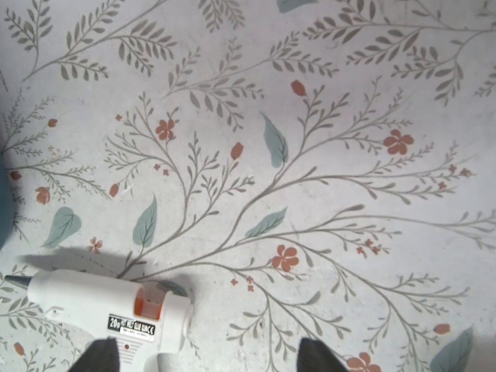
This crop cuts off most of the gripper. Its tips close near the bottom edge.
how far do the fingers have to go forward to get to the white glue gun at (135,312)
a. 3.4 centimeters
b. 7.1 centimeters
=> b
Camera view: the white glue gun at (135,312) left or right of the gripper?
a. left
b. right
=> a
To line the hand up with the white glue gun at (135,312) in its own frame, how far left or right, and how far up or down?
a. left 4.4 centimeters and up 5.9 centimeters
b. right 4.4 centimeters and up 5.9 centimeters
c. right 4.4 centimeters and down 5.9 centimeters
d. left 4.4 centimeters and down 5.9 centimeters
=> d
